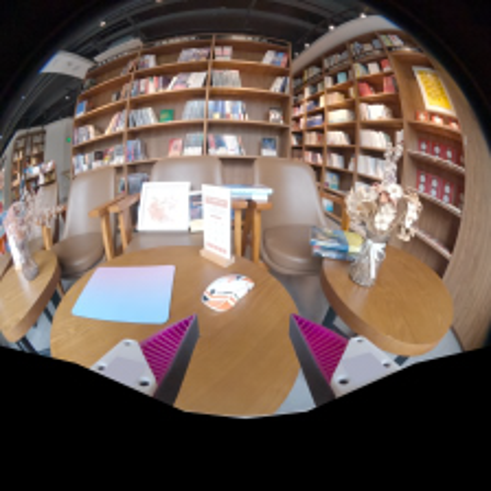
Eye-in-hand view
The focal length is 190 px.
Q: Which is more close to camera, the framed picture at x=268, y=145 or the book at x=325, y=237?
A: The book.
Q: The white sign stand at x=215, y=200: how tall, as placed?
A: 19.5 cm.
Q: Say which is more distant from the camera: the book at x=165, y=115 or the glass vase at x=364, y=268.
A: The book.
